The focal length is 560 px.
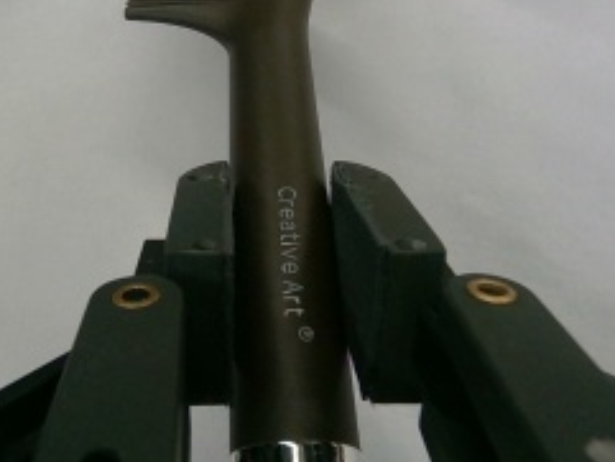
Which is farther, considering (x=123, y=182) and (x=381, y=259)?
(x=123, y=182)

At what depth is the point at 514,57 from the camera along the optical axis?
0.20 m

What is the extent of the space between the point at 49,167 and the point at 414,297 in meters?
0.18

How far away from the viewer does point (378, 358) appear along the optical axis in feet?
0.25

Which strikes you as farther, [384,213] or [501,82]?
[501,82]

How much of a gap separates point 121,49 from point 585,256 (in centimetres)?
19.6

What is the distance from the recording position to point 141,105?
219mm

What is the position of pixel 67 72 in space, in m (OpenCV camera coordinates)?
(-0.107, -0.071, 0.235)

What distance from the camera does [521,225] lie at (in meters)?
0.17

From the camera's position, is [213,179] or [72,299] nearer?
[213,179]

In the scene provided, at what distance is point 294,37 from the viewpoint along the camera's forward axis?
115 millimetres

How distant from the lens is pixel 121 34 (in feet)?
0.80

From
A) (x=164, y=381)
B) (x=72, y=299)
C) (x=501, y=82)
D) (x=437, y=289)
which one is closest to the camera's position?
(x=164, y=381)

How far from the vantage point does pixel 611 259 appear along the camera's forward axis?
0.540ft

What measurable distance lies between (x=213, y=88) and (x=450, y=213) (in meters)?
0.10

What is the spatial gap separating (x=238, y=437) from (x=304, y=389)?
1.1cm

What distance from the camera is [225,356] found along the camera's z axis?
0.07m

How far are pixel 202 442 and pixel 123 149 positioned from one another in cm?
11.5

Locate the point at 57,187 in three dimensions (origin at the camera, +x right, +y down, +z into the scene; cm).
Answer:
(-9.6, -1.7, 20.4)

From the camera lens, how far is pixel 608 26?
0.679 ft

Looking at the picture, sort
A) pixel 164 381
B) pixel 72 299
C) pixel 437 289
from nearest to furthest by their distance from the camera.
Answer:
pixel 164 381, pixel 437 289, pixel 72 299

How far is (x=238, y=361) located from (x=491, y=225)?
11.6 centimetres

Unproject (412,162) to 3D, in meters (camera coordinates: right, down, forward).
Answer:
(0.034, -0.023, 0.189)
